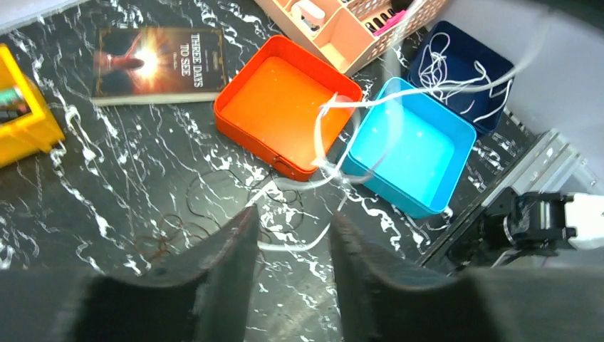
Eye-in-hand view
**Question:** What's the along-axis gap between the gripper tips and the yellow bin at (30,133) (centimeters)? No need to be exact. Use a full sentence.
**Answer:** In the gripper's forward direction, the gap from the tips to the yellow bin at (30,133) measures 21 centimeters.

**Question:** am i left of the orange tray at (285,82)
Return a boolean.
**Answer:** false

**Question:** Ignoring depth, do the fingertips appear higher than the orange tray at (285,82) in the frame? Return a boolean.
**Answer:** False.

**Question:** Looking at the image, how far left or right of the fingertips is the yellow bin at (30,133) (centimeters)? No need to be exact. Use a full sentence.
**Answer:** For the fingers to line up with the yellow bin at (30,133), the hand should shift 34 centimeters left.

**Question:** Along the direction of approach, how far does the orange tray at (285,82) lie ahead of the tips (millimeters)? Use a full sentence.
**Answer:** Along the gripper's pointing direction, the orange tray at (285,82) lies ahead of the fingertips by 397 millimeters.

